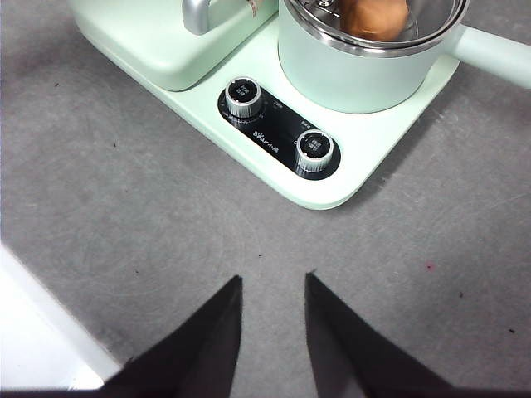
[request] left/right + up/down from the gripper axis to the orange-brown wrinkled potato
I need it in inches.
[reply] Right: 3.2 inches; up: 3.8 inches.
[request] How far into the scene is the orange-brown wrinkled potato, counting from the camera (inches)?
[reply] 12.3 inches.
